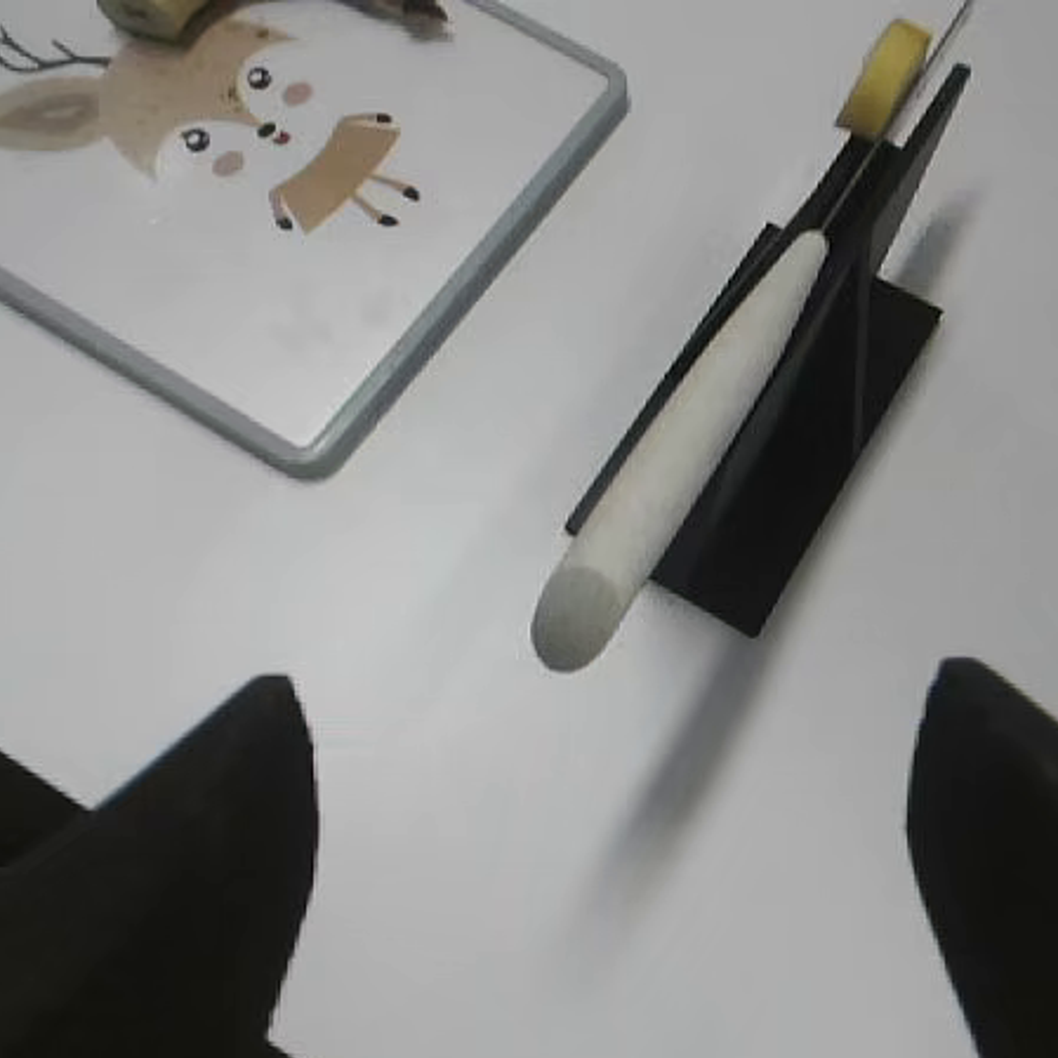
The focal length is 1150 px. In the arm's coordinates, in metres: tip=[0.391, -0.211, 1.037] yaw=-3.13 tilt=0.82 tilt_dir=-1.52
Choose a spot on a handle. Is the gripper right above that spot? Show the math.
Handle: at (686, 446)
Spot straight below the gripper: (644, 920)
Gap right in the image ≈ 0.013 m
Gap up in the image ≈ 0.095 m
Image right, in the arm's axes = (cos(yaw), sin(yaw)) = (cos(-3.13), sin(-3.13)) = (-1.000, -0.012)
Image up, in the arm's axes = (-sin(yaw), cos(yaw)) = (0.012, -1.000)
Move = gap right × image right + gap up × image up = 0.013 × (-1.000, -0.012) + 0.095 × (0.012, -1.000) = (-0.012, -0.095) m
Target = tip + move = (0.391, -0.211) + (-0.012, -0.095) = (0.379, -0.306) m
Length of the move = √((-0.012)² + (-0.095)²) = 0.096 m
Lined up (within 0.02 m)? 0.096 ≥ 0.02, so no
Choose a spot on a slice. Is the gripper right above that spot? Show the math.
Slice: at (891, 71)
Spot straight below the gripper: (644, 920)
Gap right in the image ≈ 0.073 m
Gap up in the image ≈ 0.212 m
Image right, in the arm's axes = (cos(yaw), sin(yaw)) = (cos(-3.13), sin(-3.13)) = (-1.000, -0.012)
Image up, in the arm's axes = (-sin(yaw), cos(yaw)) = (0.012, -1.000)
Move = gap right × image right + gap up × image up = 0.073 × (-1.000, -0.012) + 0.212 × (0.012, -1.000) = (-0.070, -0.213) m
Target = tip + move = (0.391, -0.211) + (-0.070, -0.213) = (0.321, -0.424) m
Length of the move = √((-0.070)² + (-0.213)²) = 0.224 m
Lined up (within 0.02 m)? 0.224 ≥ 0.02, so no
